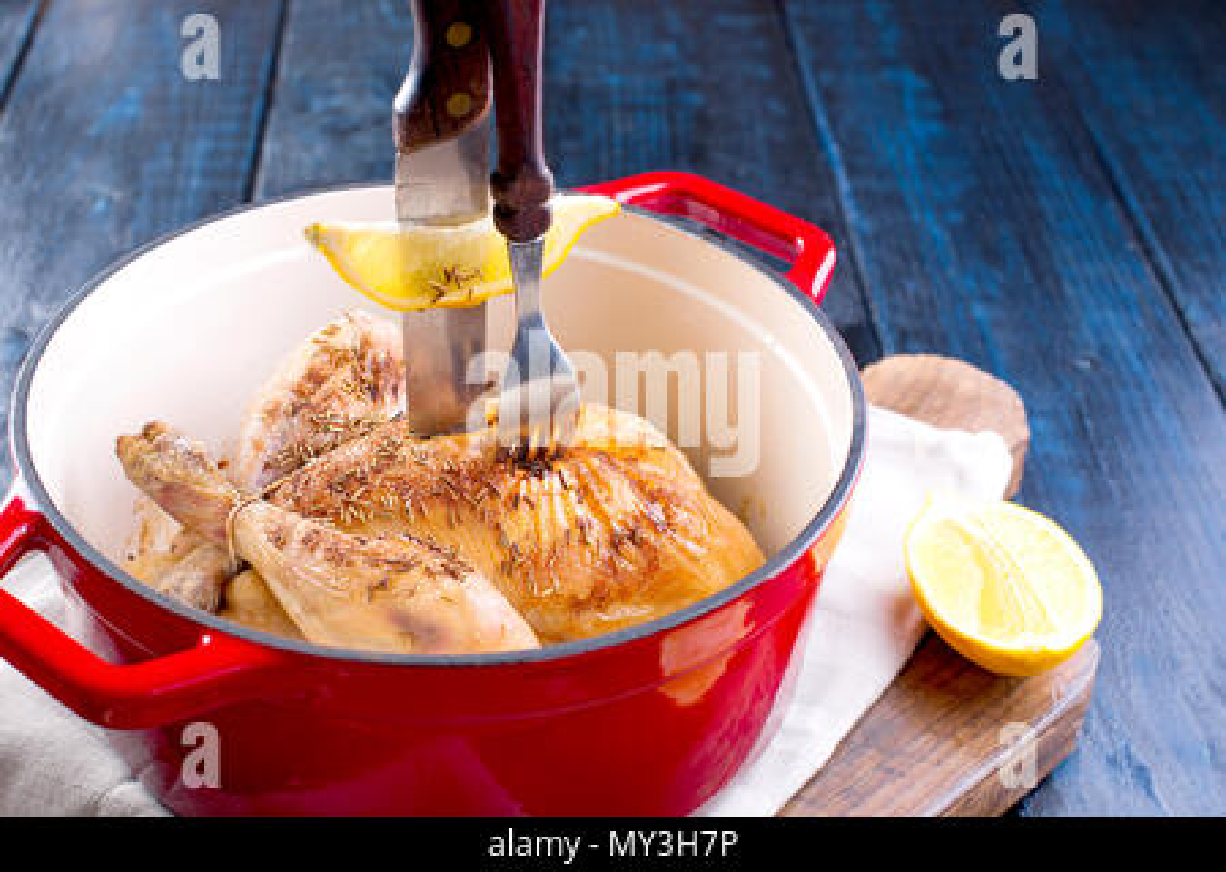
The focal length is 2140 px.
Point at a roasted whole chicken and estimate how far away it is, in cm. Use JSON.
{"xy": [423, 516], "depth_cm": 58.0}
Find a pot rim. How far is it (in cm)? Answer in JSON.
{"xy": [434, 658], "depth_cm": 50.4}
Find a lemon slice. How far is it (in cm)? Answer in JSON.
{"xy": [445, 254], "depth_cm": 58.1}
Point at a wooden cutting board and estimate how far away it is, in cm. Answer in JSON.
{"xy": [938, 688], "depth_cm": 63.4}
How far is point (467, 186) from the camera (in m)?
0.567
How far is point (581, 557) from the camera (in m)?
0.575
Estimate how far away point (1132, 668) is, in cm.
68.4
